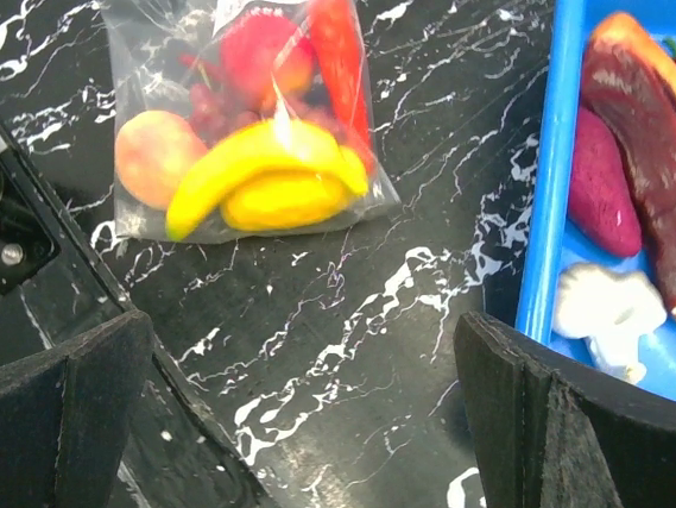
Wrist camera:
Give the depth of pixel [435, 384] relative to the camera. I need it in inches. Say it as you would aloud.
fifteen inches

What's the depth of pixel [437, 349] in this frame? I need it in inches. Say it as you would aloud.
fifteen inches

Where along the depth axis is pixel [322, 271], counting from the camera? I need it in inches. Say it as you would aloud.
sixteen inches

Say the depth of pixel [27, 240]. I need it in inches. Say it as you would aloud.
eighteen inches

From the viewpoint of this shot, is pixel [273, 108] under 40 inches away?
yes

